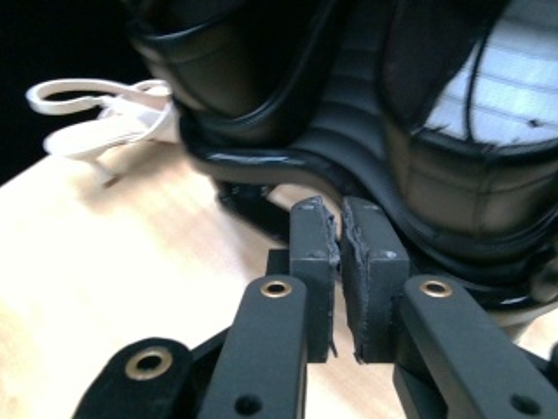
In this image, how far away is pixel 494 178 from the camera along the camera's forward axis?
11.4 cm

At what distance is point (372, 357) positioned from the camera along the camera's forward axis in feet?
0.275

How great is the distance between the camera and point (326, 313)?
82mm

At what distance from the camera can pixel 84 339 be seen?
0.317 metres

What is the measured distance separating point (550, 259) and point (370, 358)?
10.0 centimetres

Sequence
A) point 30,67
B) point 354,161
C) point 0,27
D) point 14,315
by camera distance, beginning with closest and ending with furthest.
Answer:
point 354,161 < point 14,315 < point 0,27 < point 30,67

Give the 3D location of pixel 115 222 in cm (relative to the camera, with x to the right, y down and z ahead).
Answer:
(-16.2, 1.3, 38.9)

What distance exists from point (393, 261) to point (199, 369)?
0.043 meters

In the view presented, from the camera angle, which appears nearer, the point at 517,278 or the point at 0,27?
the point at 517,278

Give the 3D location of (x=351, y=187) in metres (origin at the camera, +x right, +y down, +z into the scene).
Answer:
(0.040, -0.012, 0.205)

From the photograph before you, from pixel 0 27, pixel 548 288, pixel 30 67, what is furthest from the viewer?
pixel 30 67

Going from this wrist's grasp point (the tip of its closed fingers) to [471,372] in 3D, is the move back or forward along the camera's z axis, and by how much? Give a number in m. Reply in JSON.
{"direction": "back", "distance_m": 0.062}

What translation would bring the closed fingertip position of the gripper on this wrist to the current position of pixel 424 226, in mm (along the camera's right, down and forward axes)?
(46, 1, 44)

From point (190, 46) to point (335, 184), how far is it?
101mm

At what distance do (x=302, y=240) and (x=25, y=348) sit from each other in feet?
1.106

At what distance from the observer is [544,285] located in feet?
0.476

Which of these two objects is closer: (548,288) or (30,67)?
(548,288)

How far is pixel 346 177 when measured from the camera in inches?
8.23

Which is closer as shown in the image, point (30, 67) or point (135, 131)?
point (135, 131)

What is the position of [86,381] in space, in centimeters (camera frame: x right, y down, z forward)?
(-14.5, 13.0, 29.4)

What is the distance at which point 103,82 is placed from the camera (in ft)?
1.291

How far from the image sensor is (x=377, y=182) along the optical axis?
19.8cm

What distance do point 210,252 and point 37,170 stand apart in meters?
0.280

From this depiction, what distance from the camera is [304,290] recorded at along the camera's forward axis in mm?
72

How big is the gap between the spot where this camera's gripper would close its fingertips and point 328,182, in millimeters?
105

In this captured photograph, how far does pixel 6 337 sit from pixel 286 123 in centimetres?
30.6

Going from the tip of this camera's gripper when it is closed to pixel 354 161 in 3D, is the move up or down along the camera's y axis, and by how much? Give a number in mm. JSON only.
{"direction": "up", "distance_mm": 34}
